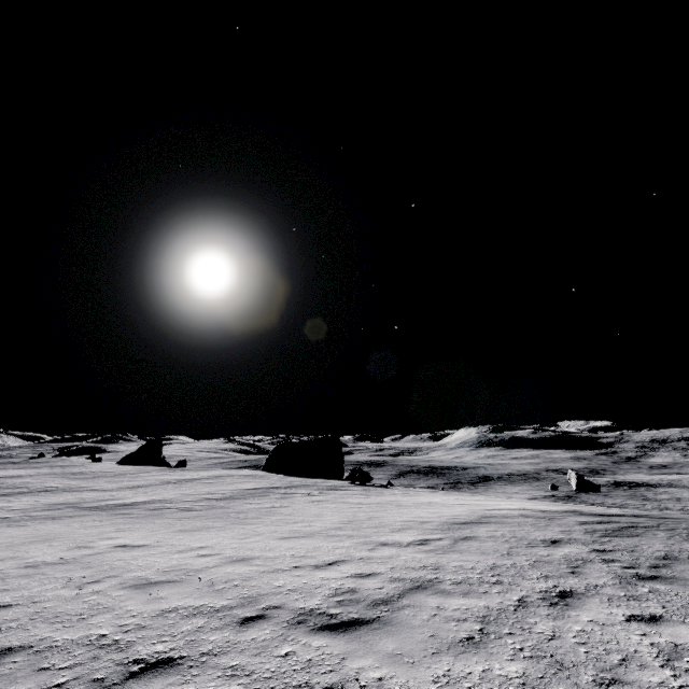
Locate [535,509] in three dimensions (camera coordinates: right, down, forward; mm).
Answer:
(8446, 7304, 15227)

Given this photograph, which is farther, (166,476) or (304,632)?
(166,476)

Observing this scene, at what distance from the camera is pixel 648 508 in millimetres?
54812

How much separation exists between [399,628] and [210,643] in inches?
93.2

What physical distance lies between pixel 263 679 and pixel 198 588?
317 cm

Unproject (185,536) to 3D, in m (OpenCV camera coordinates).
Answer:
(-4.94, 5.98, 10.72)

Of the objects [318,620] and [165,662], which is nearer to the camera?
[165,662]

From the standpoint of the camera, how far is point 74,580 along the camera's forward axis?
22.5 ft

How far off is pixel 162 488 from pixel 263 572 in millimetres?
26373

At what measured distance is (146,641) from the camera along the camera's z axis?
435 cm

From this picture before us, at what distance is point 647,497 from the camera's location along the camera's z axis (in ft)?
210

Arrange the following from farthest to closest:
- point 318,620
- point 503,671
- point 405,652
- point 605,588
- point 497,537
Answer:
point 497,537 > point 605,588 > point 318,620 > point 405,652 > point 503,671

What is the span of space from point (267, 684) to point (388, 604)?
7.37ft

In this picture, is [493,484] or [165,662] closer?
[165,662]

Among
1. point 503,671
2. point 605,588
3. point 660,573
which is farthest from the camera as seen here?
point 660,573

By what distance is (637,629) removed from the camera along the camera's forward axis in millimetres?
4254

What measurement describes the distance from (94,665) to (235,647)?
152 cm

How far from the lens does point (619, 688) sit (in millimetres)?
3217

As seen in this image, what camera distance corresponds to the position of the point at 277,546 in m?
8.85

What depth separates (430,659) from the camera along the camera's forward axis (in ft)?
12.2

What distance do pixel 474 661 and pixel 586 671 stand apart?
3.53ft

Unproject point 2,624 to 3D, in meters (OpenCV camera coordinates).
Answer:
(-4.98, 4.09, 5.02)

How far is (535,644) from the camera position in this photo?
397 centimetres
